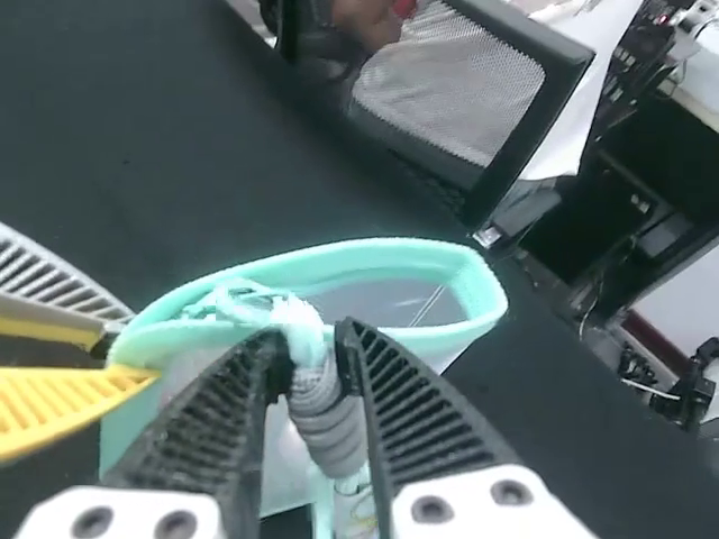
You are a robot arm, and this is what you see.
distance from camera to the spot at (7, 350)? I need it in centimetres. Tell me briefly. Answer: 29.7 centimeters.
Could you figure out which of the spot at (155, 181) and the spot at (538, 268) is farther away? Answer in a sentence. Answer: That's the spot at (538, 268).
Measure how far the spot at (16, 463) and the spot at (487, 115) are from each other. I need it in centimetres. Tell me briefly. Answer: About 49.8 centimeters, straight-line.
